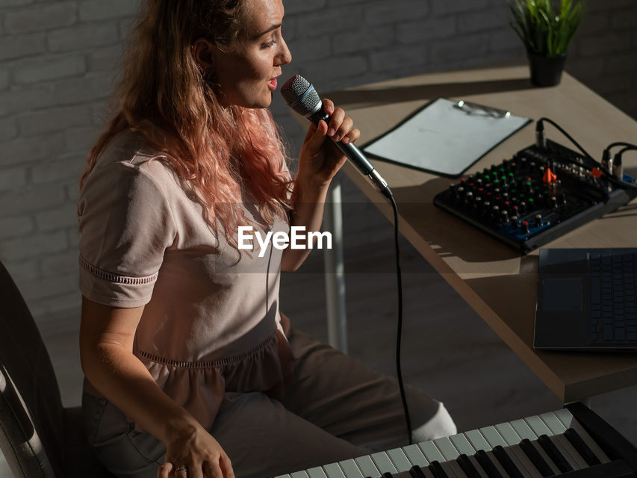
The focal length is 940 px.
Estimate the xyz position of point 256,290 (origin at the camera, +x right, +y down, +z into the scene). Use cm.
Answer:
(-11, 9, 163)

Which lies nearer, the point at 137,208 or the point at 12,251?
the point at 137,208

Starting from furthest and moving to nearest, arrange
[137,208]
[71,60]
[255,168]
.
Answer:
[71,60] → [255,168] → [137,208]

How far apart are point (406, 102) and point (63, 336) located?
1357mm

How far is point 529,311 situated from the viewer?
147 centimetres

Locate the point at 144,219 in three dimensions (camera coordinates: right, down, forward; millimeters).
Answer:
(-254, -29, 1392)

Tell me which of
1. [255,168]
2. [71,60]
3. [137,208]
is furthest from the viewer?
[71,60]

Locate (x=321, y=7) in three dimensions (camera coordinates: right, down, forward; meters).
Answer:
(0.01, -0.69, 2.83)

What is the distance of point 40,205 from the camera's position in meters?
2.81

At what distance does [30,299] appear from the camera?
2.91 m

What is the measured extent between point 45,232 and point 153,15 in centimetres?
154

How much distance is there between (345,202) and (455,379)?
33.2 inches

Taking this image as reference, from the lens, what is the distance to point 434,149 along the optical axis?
1941 mm

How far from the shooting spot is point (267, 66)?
149 centimetres

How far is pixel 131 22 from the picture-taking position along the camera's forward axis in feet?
7.33

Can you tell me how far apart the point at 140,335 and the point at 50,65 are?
4.45 feet

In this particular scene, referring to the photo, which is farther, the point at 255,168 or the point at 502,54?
the point at 502,54

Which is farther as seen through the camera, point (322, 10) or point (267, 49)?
point (322, 10)

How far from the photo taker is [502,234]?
5.33 feet

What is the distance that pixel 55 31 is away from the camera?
2.64 meters

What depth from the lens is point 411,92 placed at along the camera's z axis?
2.19 meters

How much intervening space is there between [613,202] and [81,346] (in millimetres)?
961

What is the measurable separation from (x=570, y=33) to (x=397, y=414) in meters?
1.00
